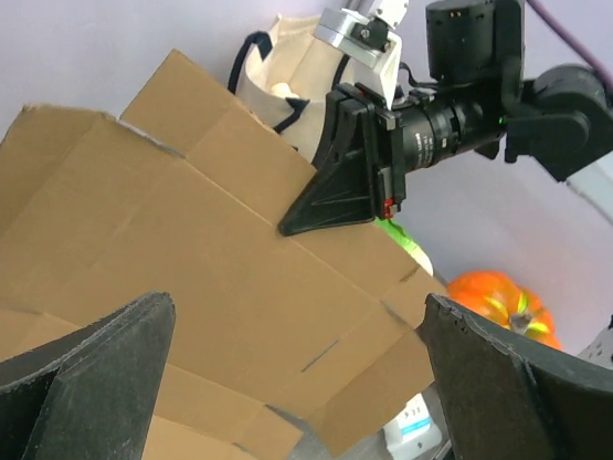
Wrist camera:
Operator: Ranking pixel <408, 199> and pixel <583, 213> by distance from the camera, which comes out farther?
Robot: Pixel <408, 199>
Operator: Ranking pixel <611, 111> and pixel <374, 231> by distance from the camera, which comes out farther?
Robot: Pixel <374, 231>
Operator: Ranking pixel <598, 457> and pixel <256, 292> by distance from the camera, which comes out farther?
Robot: Pixel <256, 292>
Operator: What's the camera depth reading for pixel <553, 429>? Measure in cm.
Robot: Approximately 7.1 cm
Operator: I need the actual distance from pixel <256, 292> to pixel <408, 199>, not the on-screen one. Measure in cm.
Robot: Approximately 62.5 cm
